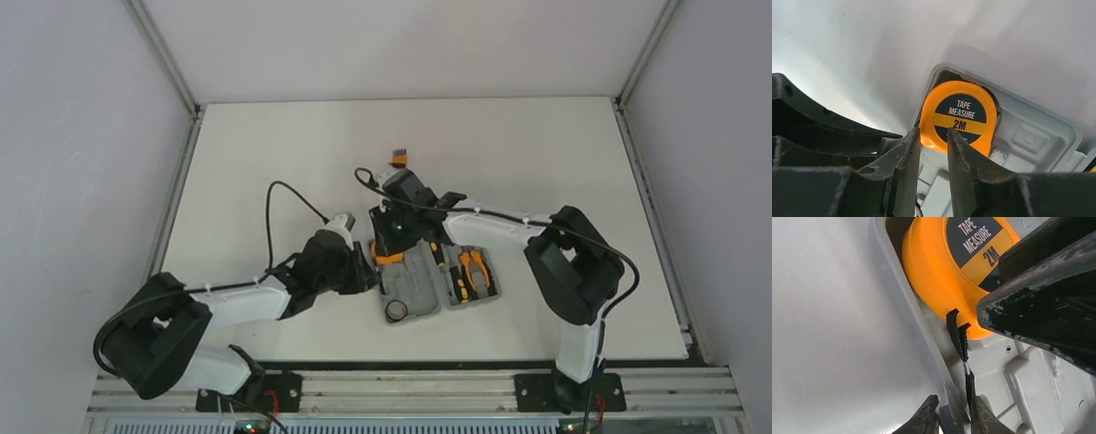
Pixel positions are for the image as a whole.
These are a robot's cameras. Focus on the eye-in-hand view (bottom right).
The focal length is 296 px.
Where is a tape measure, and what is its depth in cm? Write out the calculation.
Location: (941, 260)
Edge pixels: (903, 245), (992, 271)
Span in pixels = √((992 - 903)² + (271 - 245)²) = 93 px
Physical span ≈ 3.9 cm
Distance = focal length · physical span / span in pixels = 296 · 3.9 / 93 = 12.4 cm
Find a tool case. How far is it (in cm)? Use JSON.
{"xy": [1047, 389], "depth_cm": 18.5}
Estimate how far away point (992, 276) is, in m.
0.126
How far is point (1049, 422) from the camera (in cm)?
19.1
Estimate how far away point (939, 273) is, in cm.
11.7
